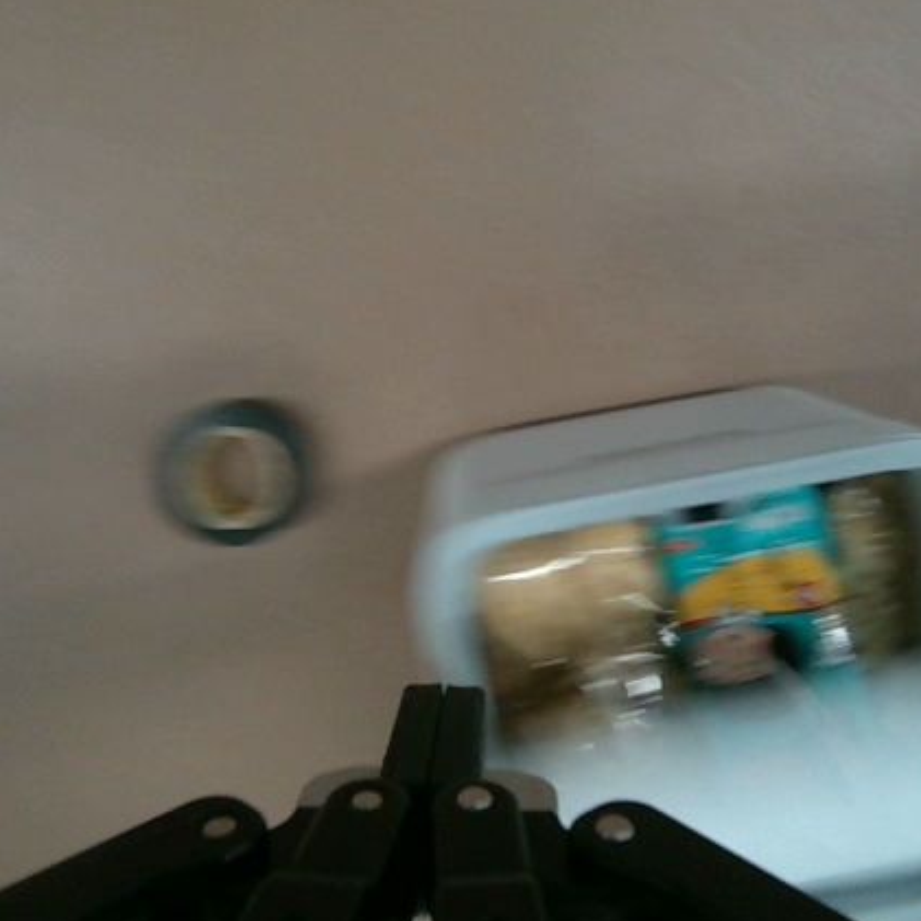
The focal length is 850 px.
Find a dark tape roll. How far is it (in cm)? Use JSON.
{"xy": [232, 464], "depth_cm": 31.6}
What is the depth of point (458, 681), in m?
0.209
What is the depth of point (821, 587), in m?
0.255
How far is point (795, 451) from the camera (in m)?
0.215
